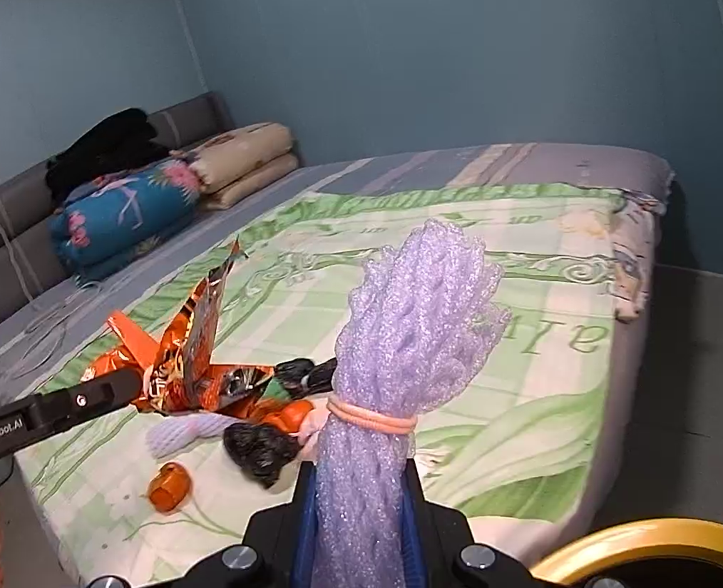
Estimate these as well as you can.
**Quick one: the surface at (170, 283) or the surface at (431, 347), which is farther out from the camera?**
surface at (170, 283)

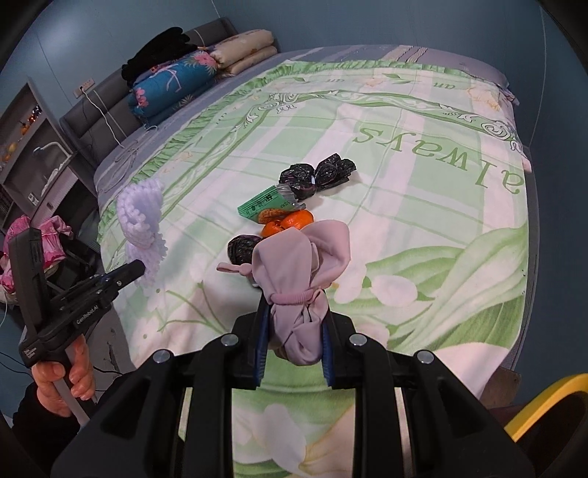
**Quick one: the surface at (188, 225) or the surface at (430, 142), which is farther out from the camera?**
surface at (188, 225)

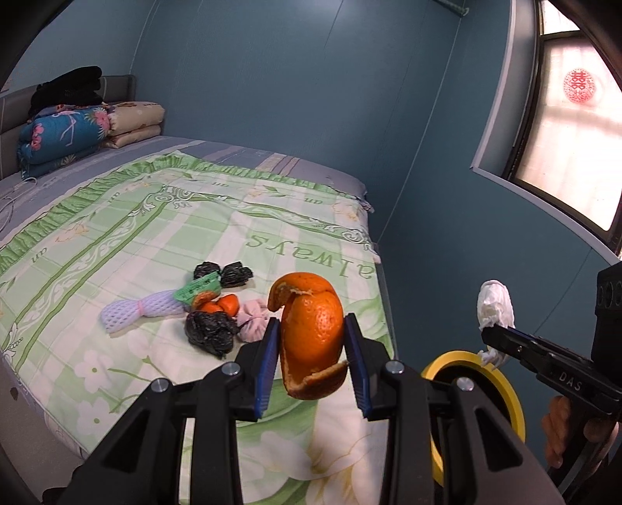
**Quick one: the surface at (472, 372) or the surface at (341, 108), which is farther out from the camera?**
surface at (341, 108)

